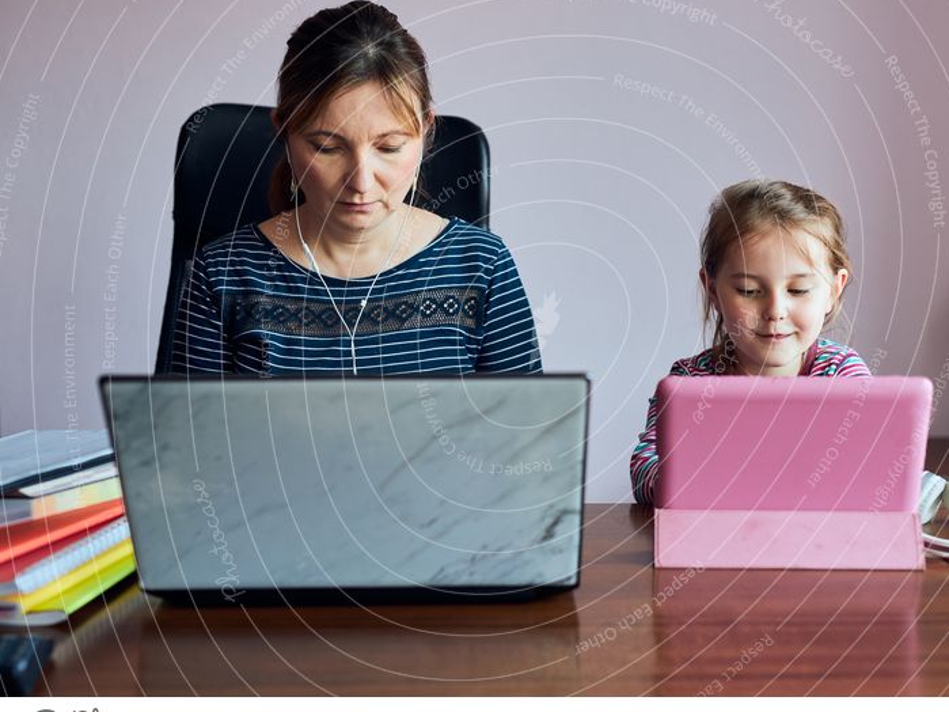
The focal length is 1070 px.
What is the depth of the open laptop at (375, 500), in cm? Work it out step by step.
Endpoints: (121, 488), (584, 488)
Real span ≈ 30.7 cm
Apparent span = 584 - 121 = 463 px
Depth = focal length × real span / apparent span = 1070 × 30.7 / 463 = 70.9 cm
